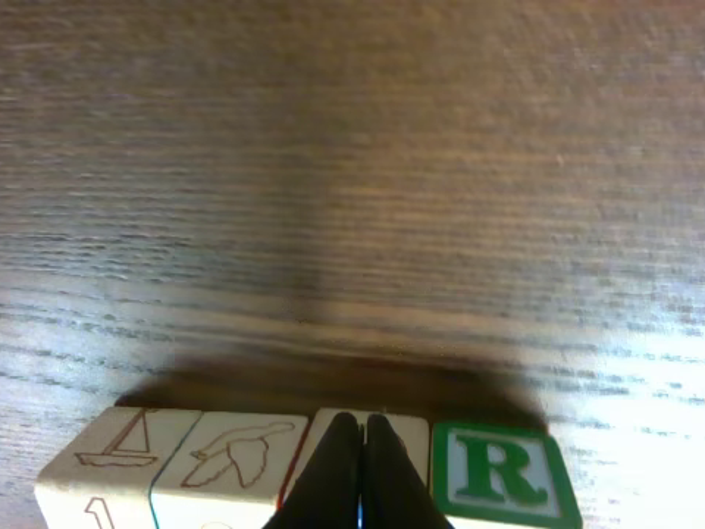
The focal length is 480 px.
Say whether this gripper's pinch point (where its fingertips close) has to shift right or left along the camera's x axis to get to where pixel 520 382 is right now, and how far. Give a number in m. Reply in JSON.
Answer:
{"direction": "right", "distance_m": 0.040}

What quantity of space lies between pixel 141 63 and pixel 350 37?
0.05m

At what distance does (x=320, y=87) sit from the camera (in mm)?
99

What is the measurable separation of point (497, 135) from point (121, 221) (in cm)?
9.1

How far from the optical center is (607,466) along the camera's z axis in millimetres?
119

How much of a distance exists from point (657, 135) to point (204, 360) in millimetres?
118

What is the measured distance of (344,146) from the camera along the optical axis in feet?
0.34

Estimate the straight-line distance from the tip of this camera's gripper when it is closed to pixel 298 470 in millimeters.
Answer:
22

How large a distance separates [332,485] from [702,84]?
96 millimetres

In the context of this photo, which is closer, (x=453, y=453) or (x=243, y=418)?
(x=453, y=453)

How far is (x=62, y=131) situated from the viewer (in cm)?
11.3

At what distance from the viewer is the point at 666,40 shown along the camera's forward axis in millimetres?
85

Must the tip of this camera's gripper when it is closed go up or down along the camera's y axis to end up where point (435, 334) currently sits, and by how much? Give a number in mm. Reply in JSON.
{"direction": "up", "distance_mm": 18}

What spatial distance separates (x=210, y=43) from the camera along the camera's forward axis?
0.327 feet

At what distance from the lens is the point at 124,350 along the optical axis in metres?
0.13

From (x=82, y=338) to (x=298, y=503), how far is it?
101 millimetres

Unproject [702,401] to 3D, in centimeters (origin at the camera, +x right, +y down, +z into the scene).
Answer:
(8.1, 3.2, 10.8)

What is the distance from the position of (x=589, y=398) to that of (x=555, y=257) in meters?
0.04

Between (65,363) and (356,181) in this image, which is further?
(65,363)

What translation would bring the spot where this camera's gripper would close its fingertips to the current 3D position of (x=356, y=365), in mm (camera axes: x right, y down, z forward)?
(0, -9, 26)

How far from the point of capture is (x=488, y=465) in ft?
0.35

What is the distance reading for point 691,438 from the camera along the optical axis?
0.368ft

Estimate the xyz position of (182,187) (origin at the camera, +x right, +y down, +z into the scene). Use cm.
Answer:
(-4.0, -1.8, 11.2)

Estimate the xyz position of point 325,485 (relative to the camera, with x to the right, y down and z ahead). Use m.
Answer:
(-0.004, 0.030, 0.065)
